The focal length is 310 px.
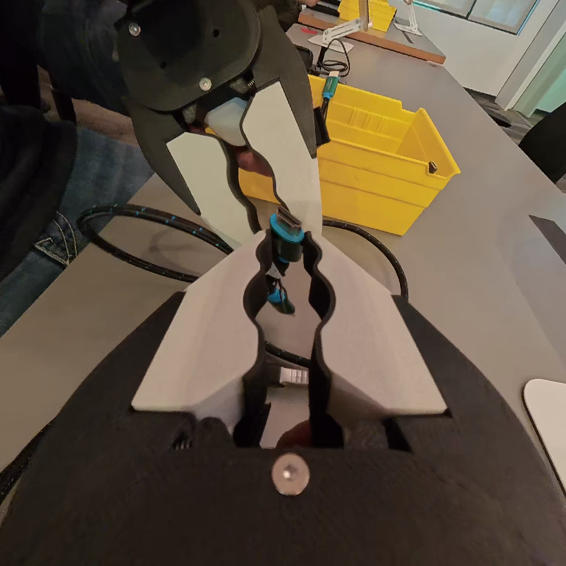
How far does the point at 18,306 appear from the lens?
259mm

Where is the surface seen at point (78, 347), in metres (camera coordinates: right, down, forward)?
(-0.144, 0.044, 0.222)

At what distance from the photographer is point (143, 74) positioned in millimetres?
147

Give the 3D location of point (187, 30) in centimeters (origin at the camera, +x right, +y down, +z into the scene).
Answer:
(-4.5, -12.1, 13.9)

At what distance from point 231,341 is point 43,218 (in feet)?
1.005

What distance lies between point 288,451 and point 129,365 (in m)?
0.042

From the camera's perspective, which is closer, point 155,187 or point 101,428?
point 101,428

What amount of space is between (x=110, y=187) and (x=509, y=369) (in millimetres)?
457

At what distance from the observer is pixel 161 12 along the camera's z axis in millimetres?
139

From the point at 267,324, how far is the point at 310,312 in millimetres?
43

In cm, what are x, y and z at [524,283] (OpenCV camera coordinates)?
(30.2, 0.0, 37.8)

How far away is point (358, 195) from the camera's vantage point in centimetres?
35.0

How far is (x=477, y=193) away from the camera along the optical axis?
52.9cm

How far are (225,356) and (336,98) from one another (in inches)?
19.19

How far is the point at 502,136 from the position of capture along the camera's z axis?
823 mm

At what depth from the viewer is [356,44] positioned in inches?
52.38

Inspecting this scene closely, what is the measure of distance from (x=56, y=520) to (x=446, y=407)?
2.82 inches

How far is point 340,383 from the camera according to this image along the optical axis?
0.229 ft

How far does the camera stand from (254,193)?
37.0cm

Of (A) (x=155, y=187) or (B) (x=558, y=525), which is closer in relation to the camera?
(B) (x=558, y=525)
